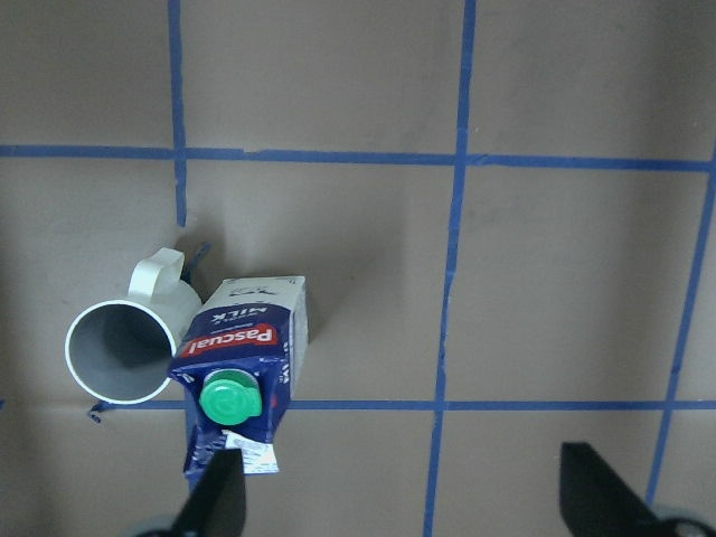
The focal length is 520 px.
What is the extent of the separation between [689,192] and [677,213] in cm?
2.1

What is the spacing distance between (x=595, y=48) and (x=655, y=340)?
285 millimetres

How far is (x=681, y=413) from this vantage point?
53.8 cm

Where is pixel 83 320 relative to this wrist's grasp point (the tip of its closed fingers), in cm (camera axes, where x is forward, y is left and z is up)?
(23.2, 22.1, 1.8)

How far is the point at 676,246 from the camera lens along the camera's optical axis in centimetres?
49.4

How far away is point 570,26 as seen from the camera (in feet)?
1.45

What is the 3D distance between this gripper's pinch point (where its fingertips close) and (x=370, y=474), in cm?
40.9

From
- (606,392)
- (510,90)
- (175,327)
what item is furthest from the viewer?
(606,392)

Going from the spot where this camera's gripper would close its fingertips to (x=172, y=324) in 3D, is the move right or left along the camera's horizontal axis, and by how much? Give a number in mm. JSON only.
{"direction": "left", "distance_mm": 157}

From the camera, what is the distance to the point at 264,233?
47.3 centimetres

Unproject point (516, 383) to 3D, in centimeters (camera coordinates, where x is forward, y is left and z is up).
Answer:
(52.1, -15.6, -11.5)

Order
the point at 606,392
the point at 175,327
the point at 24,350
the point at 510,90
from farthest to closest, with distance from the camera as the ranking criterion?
1. the point at 606,392
2. the point at 24,350
3. the point at 510,90
4. the point at 175,327

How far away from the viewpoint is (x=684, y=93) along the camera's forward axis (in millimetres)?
459

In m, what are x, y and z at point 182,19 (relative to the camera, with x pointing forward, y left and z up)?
(0.427, 0.146, 0.205)

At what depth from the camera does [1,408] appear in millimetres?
503

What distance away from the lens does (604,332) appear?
512mm

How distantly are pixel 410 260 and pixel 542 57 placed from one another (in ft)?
0.69

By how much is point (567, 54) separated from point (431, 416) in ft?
1.18

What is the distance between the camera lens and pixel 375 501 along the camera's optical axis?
0.55 meters

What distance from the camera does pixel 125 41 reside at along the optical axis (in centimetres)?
42.9

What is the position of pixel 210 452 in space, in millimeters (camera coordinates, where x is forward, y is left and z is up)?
(309, 89, -109)

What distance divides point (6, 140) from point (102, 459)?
0.31m

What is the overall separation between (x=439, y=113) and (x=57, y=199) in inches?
13.53

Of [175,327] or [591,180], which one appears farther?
[591,180]

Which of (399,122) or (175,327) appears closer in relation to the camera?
(175,327)

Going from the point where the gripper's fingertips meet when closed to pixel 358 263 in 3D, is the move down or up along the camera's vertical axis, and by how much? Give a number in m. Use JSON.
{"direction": "up", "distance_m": 0.062}
